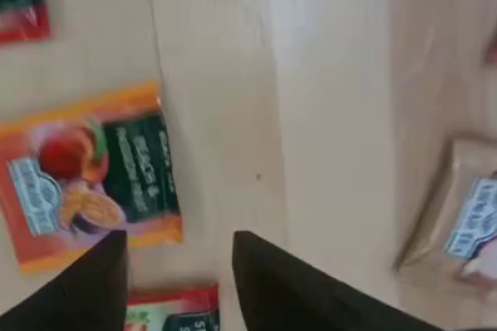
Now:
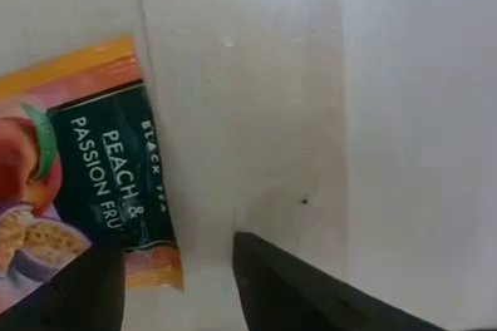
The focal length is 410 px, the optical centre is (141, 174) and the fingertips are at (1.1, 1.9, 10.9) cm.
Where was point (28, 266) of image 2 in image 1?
[82, 223]
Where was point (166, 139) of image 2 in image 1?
[175, 140]
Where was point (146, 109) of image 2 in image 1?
[162, 126]
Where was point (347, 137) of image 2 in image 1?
[282, 136]
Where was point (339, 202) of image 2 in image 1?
[280, 178]
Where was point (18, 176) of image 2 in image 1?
[81, 163]
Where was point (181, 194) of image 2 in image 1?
[183, 175]
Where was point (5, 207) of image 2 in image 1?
[72, 181]
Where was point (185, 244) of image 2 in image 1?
[184, 211]
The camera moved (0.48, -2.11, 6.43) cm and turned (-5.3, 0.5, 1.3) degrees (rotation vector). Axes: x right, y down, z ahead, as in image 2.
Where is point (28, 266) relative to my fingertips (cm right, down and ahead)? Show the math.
In image 1: (82, 223)
Lens distortion: small
Corrected for the turn = (82, 223) rotated by (5.3, -0.5, -1.3) degrees = (79, 186)
Shift in y = 186 - 266 = -80 px
Pixels from centre = 186 - 174 = 12 px
Depth = (focal length * move down - pixels from centre * move ahead) / shift = (410 * (-2.11) - 12 * 6.43) / (-80) = (-865.1 - 77.16) / (-80) = -942.26 / (-80) = 11.8 cm
Right of the camera = (x - centre x) * depth / focal length = (28 - 141) * 11.8 / 410 = -3.3 cm
Down from the camera = (y - centre y) * depth / focal length = (266 - 174) * 11.8 / 410 = 2.6 cm
Offset = (right, down, depth) - fingertips = (-3.3, 2.6, 11.8) - (1.1, 1.9, 10.9) = (-4.4, 0.7, 0.9) cm
Would the fingertips close on that exact spot? maybe
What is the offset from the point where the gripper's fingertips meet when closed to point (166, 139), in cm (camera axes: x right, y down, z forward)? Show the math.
In image 1: (175, 140)
Lens distortion: small
Corrected for the turn = (175, 140) rotated by (5.3, -0.5, -1.3) degrees = (171, 101)
Shift in y = 101 - 139 = -38 px
Pixels from centre = 101 - 174 = -73 px
Depth = (focal length * move down - pixels from centre * move ahead) / shift = (410 * (-2.11) - (-73) * 6.43) / (-38) = (-865.1 - (-469.39)) / (-38) = -395.71 / (-38) = 10.4 cm
Right of the camera = (x - centre x) * depth / focal length = (166 - 141) * 10.4 / 410 = 0.6 cm
Down from the camera = (y - centre y) * depth / focal length = (139 - 174) * 10.4 / 410 = -0.9 cm
Offset = (right, down, depth) - fingertips = (0.6, -0.9, 10.4) - (1.1, 1.9, 10.9) = (-0.5, -2.8, -0.5) cm
Would the fingertips close on that exact spot? no
